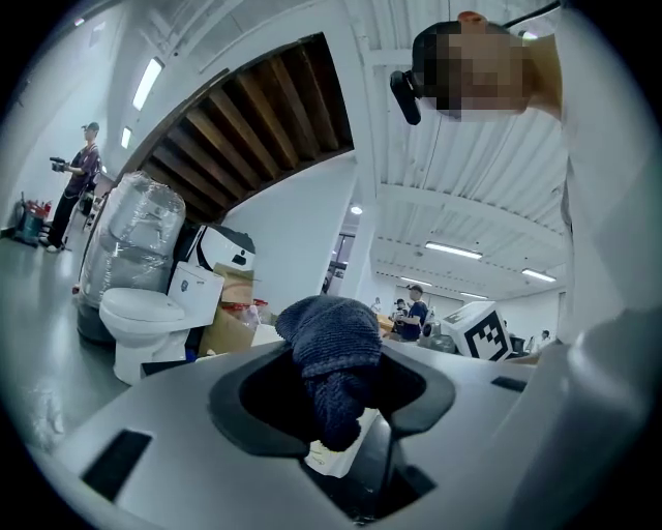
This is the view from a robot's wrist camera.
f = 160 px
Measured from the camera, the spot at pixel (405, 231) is 3187 millimetres away.
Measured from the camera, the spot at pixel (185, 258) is 1059 millimetres away.
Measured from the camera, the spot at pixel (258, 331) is 408 millimetres away.
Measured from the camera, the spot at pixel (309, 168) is 1824 millimetres away.
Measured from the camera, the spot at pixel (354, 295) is 2093 millimetres away.
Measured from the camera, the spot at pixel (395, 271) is 4732 millimetres away.
